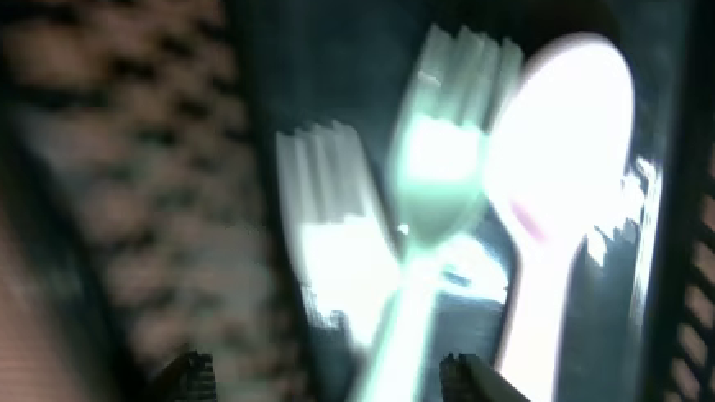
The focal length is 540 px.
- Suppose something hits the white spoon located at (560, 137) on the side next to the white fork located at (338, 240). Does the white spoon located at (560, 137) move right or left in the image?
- right
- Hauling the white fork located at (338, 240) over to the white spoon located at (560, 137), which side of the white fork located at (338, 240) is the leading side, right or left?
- right
